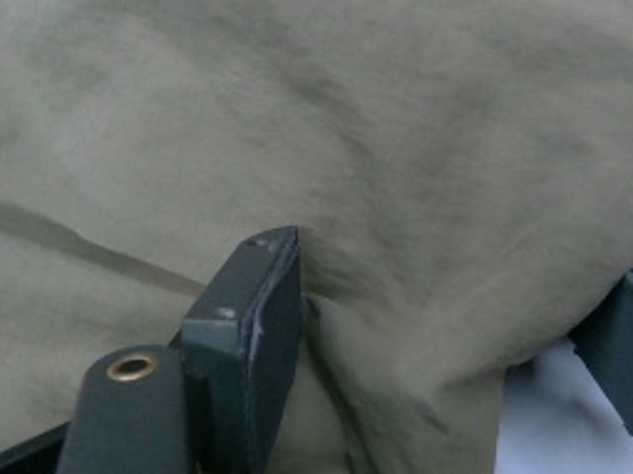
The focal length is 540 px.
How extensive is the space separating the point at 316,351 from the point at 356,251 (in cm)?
1.9

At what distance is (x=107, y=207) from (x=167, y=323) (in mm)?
32

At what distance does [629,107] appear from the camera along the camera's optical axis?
0.289 ft

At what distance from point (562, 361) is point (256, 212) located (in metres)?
0.068

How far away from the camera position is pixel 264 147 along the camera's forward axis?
0.118 m

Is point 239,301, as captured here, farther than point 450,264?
No

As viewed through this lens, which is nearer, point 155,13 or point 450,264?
point 450,264

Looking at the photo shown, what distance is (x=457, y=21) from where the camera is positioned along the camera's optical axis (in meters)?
0.106

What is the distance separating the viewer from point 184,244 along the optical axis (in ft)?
0.373

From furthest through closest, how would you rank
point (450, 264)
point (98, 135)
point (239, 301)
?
point (98, 135) → point (450, 264) → point (239, 301)

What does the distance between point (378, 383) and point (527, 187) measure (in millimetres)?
42

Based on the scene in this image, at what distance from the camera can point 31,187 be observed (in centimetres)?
13.4

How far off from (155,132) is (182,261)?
0.034m

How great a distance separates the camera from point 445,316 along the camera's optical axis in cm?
9.0

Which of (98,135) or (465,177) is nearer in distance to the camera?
(465,177)

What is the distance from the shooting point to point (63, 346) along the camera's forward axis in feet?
0.375

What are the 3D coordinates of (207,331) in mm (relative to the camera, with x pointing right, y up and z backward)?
(-13, -12, -68)

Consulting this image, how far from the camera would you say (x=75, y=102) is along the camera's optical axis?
0.142m

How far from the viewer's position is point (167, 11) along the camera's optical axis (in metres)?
0.138

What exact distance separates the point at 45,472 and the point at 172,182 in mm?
65

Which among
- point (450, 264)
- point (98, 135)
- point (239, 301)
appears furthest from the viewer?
point (98, 135)

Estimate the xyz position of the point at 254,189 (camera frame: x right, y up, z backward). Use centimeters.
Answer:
(-1.2, 1.0, -11.5)

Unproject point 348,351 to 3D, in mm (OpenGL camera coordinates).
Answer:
(6, -20, -94)
